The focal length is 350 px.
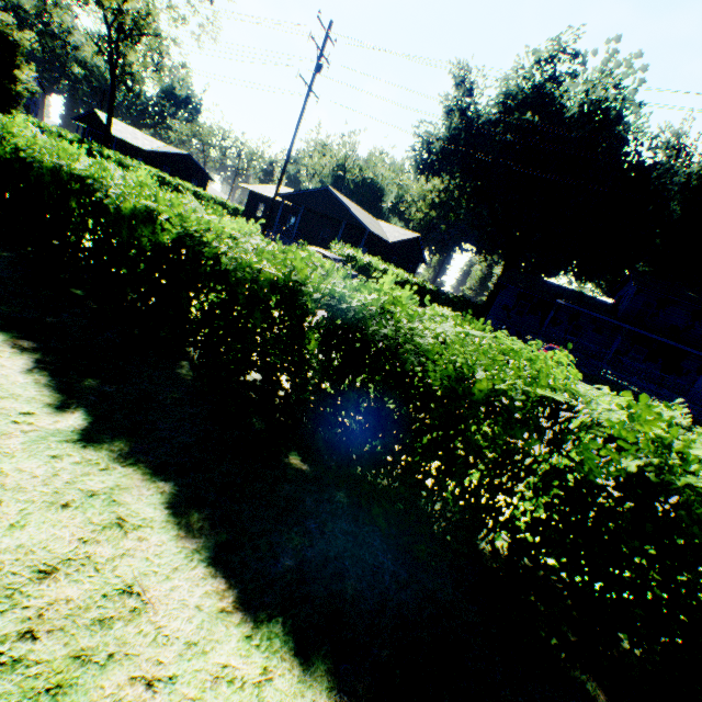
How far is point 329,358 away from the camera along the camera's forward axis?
9.66ft

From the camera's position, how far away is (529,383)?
2.30 meters

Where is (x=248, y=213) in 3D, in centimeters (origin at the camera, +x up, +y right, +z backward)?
(1690, -1259, -4309)

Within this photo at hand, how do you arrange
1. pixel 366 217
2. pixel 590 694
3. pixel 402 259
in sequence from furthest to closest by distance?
pixel 402 259 > pixel 366 217 > pixel 590 694

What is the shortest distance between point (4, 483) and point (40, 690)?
1.22m

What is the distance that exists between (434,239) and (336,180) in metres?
27.6

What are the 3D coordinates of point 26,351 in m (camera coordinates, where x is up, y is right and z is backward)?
(-0.01, -3.08, -3.34)

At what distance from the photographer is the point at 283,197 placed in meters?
34.3

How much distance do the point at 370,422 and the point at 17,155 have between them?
22.8 ft

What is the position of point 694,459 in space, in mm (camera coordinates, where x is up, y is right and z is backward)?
(-596, 1898, -1938)

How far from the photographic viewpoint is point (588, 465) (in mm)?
2074

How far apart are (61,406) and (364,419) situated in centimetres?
247

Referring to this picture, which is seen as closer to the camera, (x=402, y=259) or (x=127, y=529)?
(x=127, y=529)

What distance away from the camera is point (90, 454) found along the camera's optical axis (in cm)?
251

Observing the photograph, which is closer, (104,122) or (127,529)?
(127,529)

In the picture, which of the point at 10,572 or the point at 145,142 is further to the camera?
the point at 145,142

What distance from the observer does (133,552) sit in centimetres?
199

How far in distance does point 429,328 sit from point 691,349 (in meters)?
32.5

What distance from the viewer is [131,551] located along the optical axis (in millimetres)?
1994

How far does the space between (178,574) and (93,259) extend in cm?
419

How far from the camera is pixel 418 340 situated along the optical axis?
257 cm

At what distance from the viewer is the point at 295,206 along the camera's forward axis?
3700cm

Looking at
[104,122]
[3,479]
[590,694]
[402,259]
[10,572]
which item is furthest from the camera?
[104,122]
